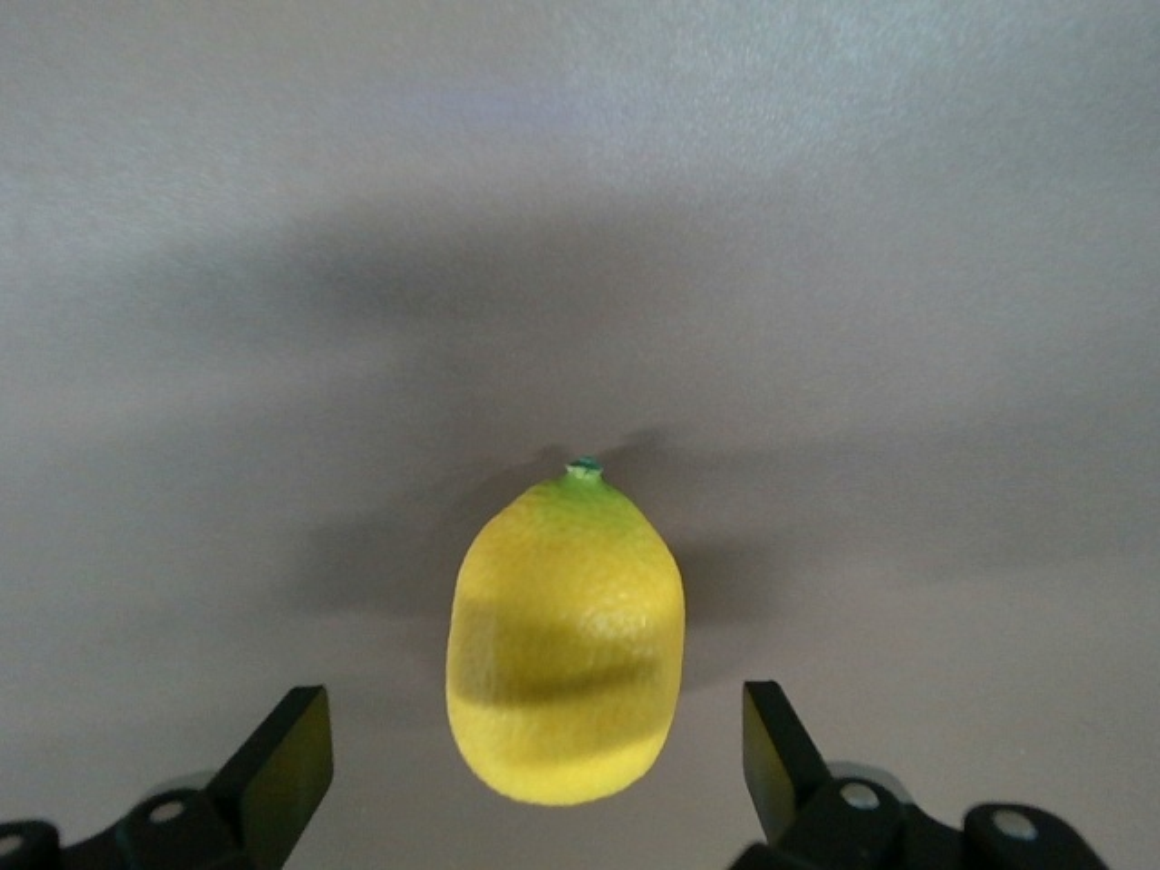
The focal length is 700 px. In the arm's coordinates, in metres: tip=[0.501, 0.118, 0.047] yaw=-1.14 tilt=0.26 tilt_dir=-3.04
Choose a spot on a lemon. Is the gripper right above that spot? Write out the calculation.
Lemon: pixel (566, 642)
Spot straight below the gripper: (538, 693)
Error right in the picture ~ 0.007 m
Error up in the picture ~ 0.015 m
Picture right, in the arm's axes = (cos(yaw), sin(yaw)) = (cos(-1.14), sin(-1.14)) = (0.418, -0.909)
Picture up, in the arm's axes = (-sin(yaw), cos(yaw)) = (0.909, 0.418)
Move = error right * picture right + error up * picture up = 0.007 * (0.418, -0.909) + 0.015 * (0.909, 0.418) = (0.017, 0.000) m
New position = tip + move = (0.501, 0.118) + (0.017, 0.000) = (0.518, 0.118) m
Length of the move = sqrt(0.017**2 + 0.000**2) = 0.017 m
Lined up (within 0.02 m)? 0.017 < 0.02, so yes
